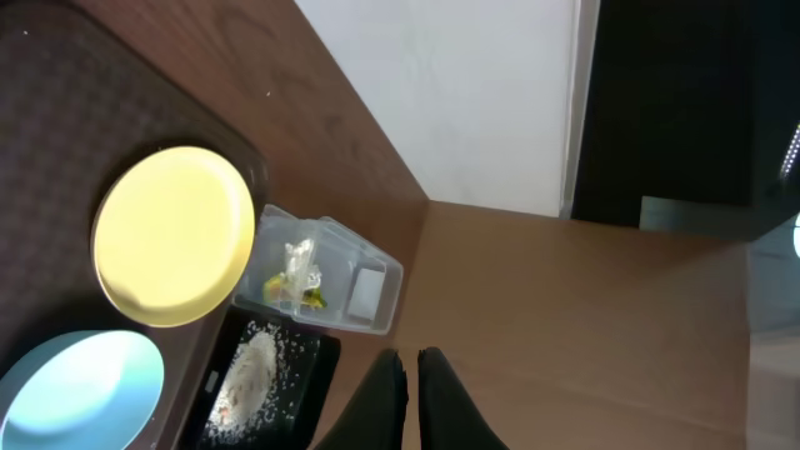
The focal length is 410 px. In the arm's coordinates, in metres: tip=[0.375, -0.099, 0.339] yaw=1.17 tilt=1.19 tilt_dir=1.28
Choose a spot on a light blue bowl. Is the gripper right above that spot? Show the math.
Light blue bowl: at (75, 388)
Where the gripper would land: left of the picture
Offset right in the picture: about 0.080 m
Offset up in the picture: about -0.195 m
Picture right, in the arm's axes = (cos(yaw), sin(yaw)) = (cos(1.17), sin(1.17)) = (0.390, 0.921)
Picture up, in the arm's axes = (-sin(yaw), cos(yaw)) = (-0.921, 0.390)
Move = offset right * picture right + offset up * picture up = 0.080 * (0.390, 0.921) + (-0.195) * (-0.921, 0.390) = (0.211, -0.002) m
Goal = tip + move = (0.375, -0.099) + (0.211, -0.002) = (0.586, -0.101) m
Distance to move = sqrt(0.211^2 + (-0.002)^2) = 0.211 m
Lined up (within 0.02 m)? 0.211 >= 0.02, so no
